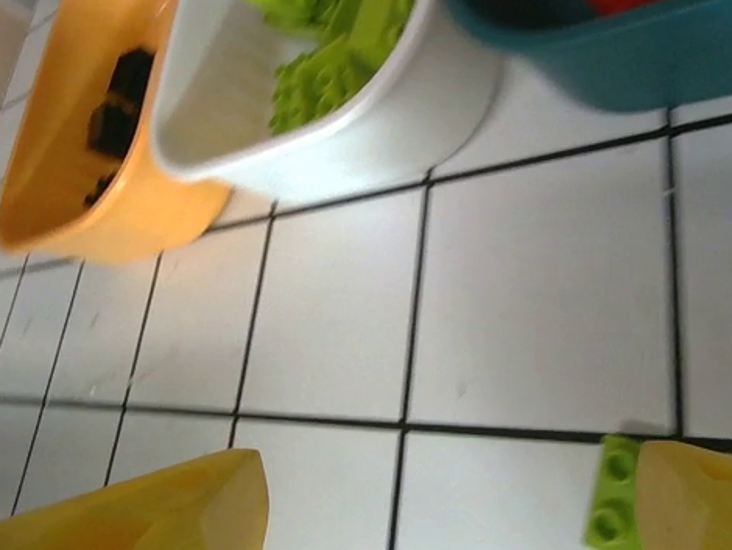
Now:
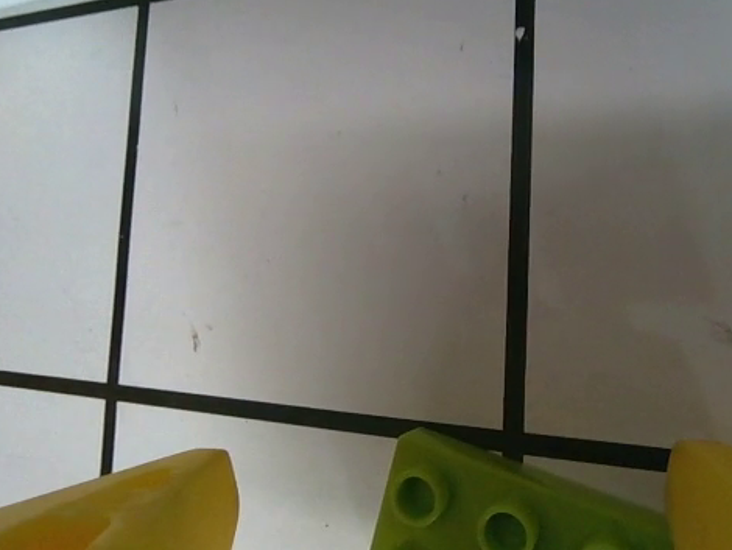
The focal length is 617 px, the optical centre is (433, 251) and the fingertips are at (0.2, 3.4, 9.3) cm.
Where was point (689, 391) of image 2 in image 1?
out of view
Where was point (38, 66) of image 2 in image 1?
[361, 228]
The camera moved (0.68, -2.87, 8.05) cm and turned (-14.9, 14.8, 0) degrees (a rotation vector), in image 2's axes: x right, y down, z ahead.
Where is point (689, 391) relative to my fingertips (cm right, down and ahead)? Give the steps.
In image 1: out of view, so can't triangulate
Depth ≈ 10.3 cm
Right of the camera = (x - centre x) · depth / focal length = (689 - 433) · 10.3 / 617 = 4.3 cm
Down from the camera = (y - centre y) · depth / focal length = (391 - 251) · 10.3 / 617 = 2.3 cm
Offset = (right, down, depth) - fingertips = (4.3, 2.3, 10.3) - (0.2, 3.4, 9.3) = (4.1, -1.1, 1.0) cm
Between the fingers? maybe
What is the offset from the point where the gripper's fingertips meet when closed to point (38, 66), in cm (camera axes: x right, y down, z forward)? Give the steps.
In image 1: (361, 228)
Lens distortion: small
Without the rotation = (361, 228) rotated by (14.9, -14.8, 0) degrees = (182, 53)
Parallax in x = 182 - 38 = 144 px
Pixels from centre = 182 - 433 = -251 px
Depth = (focal length · move right - pixels from centre · move ahead) / parallax = (617 · 0.68 - (-251) · 8.05) / 144 = (419.56 - (-2020.55)) / 144 = 2440.11 / 144 = 16.9 cm
Right of the camera ≈ -11.0 cm
Down from the camera ≈ -5.1 cm
Offset = (right, down, depth) - fingertips = (-11.0, -5.1, 16.9) - (0.2, 3.4, 9.3) = (-11.2, -8.5, 7.6) cm
Between the fingers? no
